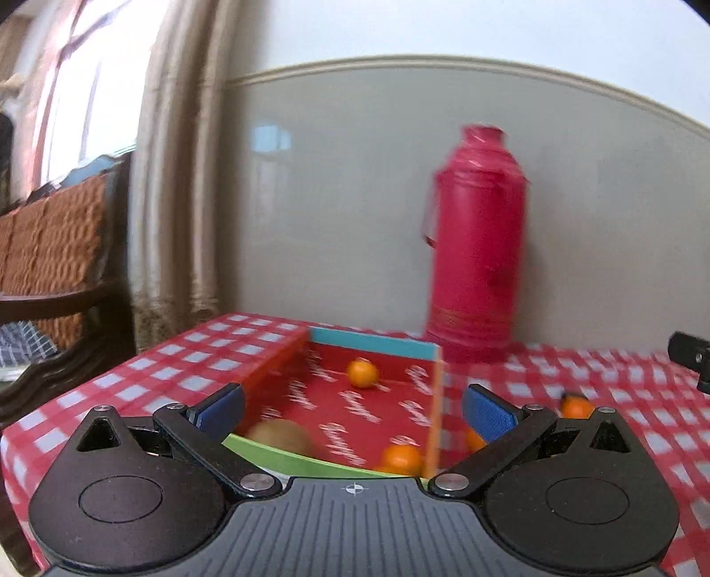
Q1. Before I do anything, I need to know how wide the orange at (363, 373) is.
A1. ~1.3 inches

